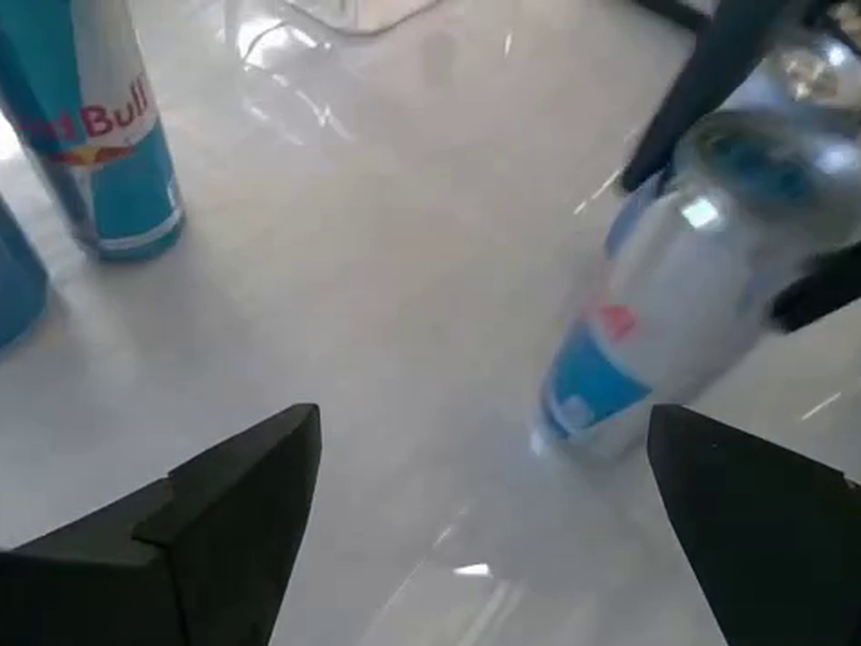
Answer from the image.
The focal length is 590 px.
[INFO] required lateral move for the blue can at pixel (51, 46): Left
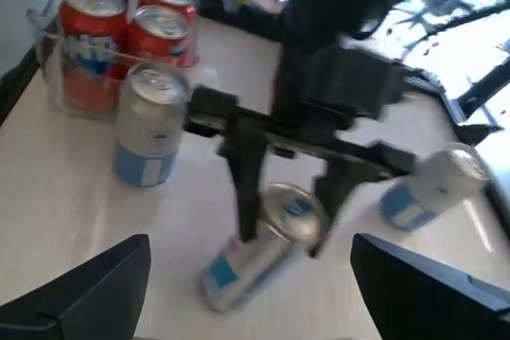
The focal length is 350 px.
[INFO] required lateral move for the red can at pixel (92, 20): Left
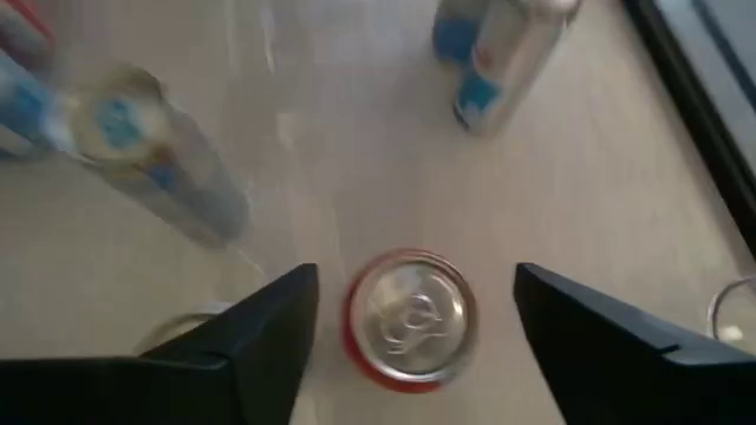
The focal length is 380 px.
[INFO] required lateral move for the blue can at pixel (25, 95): Left
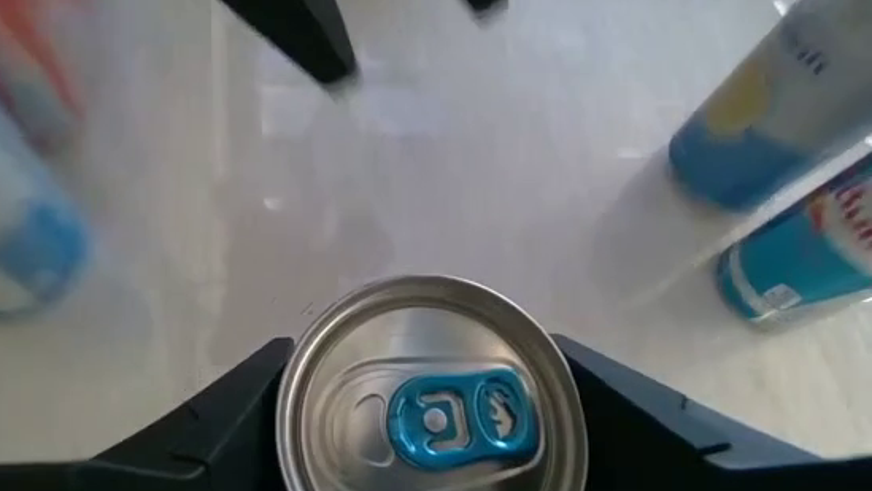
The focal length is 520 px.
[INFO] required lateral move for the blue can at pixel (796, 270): Right
